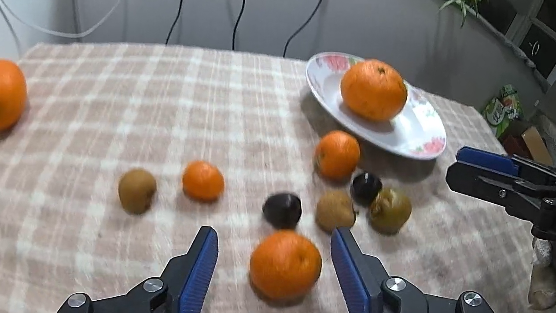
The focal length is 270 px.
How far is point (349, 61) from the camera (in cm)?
32.6
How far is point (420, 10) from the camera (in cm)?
46.5
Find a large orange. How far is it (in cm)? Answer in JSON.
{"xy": [373, 91], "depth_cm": 24.5}
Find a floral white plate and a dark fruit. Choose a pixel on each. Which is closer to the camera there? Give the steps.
Floral white plate: pixel (415, 133), depth ≈ 28.5 cm
Dark fruit: pixel (281, 208), depth ≈ 16.8 cm
Comparison: 16.8 < 28.5
Answer: dark fruit
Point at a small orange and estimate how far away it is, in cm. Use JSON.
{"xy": [285, 262], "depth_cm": 12.8}
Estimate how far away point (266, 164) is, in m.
0.214
